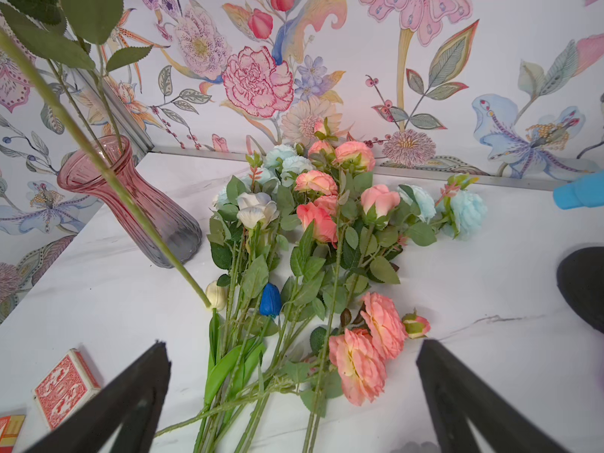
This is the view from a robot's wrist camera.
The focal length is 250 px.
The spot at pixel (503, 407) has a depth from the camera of 3 inches.
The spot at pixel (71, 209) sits 25 inches from the camera.
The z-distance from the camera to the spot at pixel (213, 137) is 25 inches.
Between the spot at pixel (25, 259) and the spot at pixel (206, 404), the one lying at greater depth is the spot at pixel (25, 259).
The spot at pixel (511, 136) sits 16 inches from the camera.
